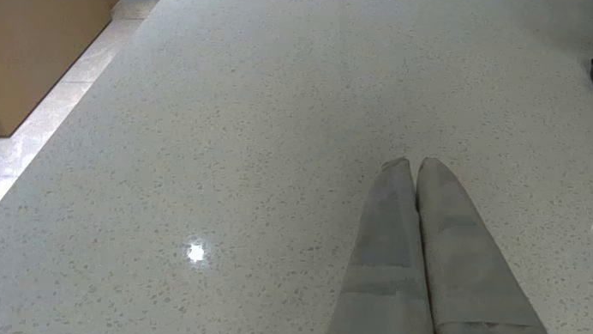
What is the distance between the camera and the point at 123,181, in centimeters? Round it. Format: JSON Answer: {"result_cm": 48}
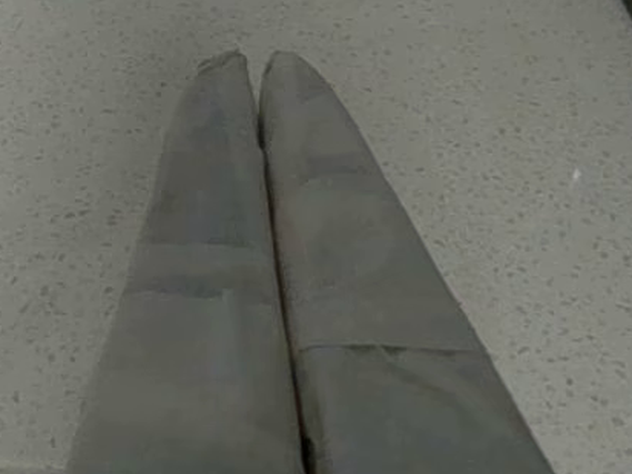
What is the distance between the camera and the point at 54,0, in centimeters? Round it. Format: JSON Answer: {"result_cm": 48}
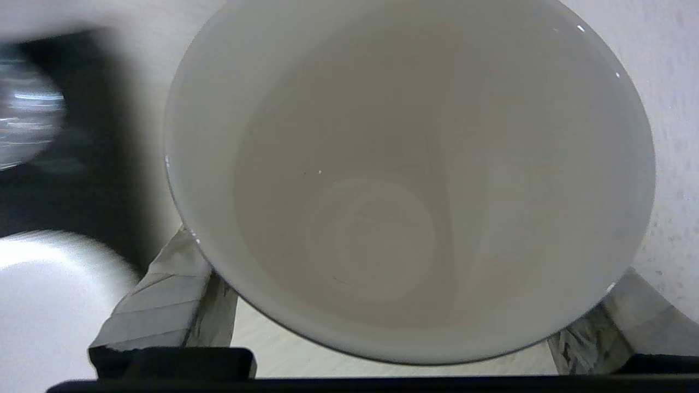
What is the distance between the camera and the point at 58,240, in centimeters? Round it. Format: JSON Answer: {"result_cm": 16}
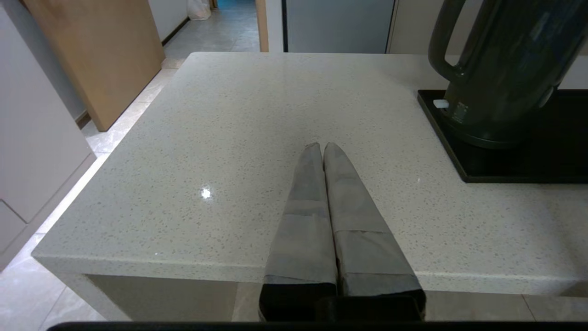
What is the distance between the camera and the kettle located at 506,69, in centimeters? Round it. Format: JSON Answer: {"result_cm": 38}
